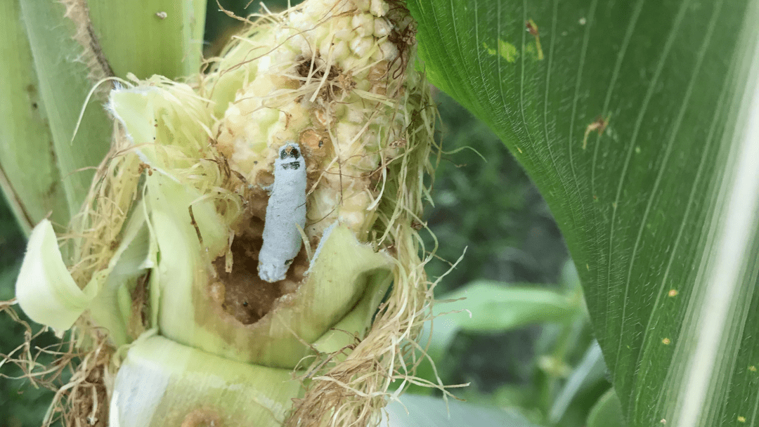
Work out how far the point at <731, 138> is from the camera's viewpoint. In m, please.
Answer: 0.160 m
Q: distance between the point at <165, 11> and the torn husk leaf seen at <49, 283>? In m, please.
Answer: 0.075 m
Depth-wise, the point at <729, 133> or the point at <165, 11>: which comes first?
Answer: The point at <729, 133>
